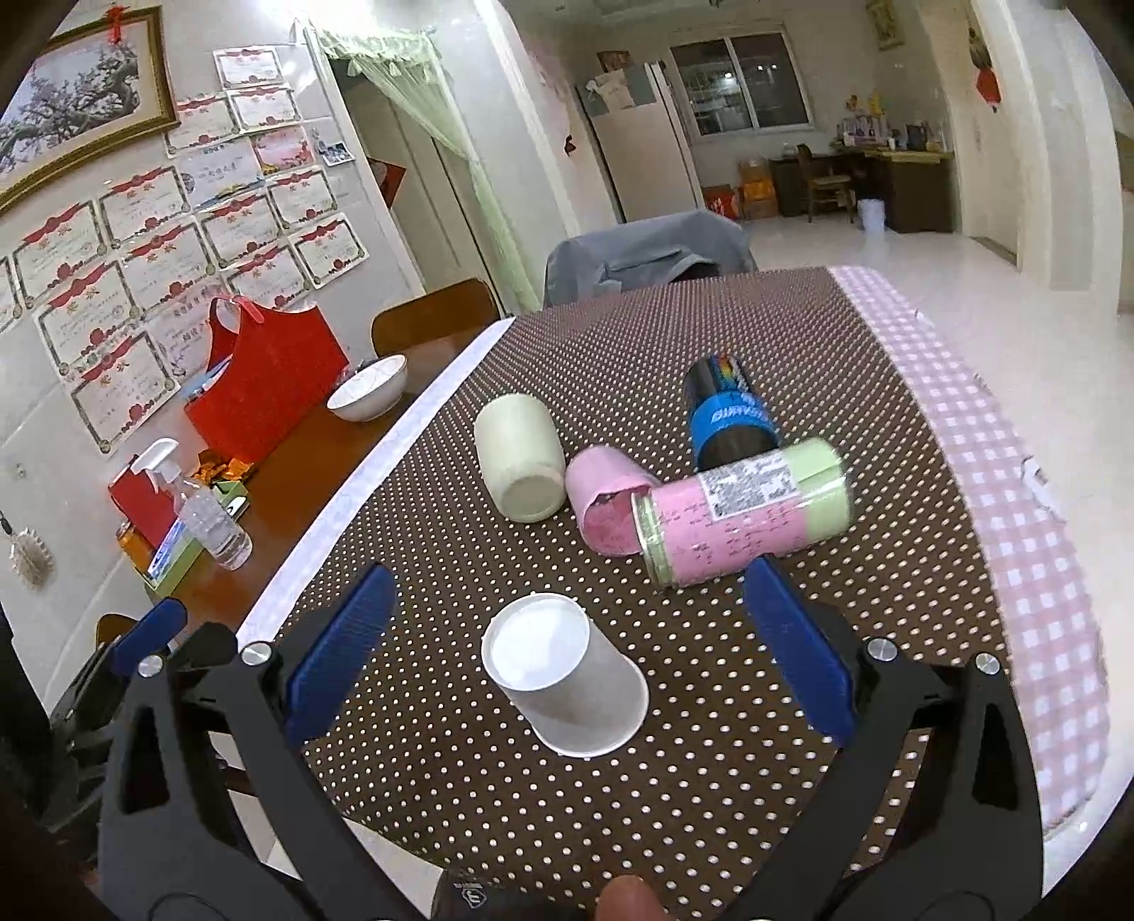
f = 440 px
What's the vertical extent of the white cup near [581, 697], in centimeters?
8.7
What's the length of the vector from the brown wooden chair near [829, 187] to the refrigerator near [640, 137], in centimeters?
192.6
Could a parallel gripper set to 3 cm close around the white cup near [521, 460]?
No
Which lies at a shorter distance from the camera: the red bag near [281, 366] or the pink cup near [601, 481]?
pink cup
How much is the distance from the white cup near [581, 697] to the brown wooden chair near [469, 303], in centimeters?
105.2
